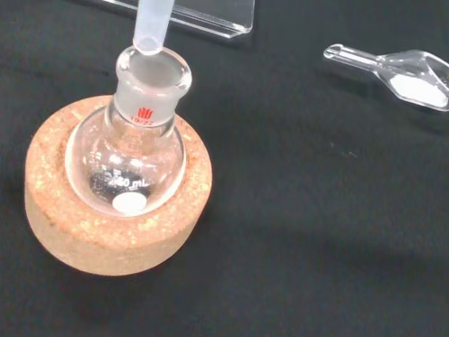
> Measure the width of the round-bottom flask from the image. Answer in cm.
4.1
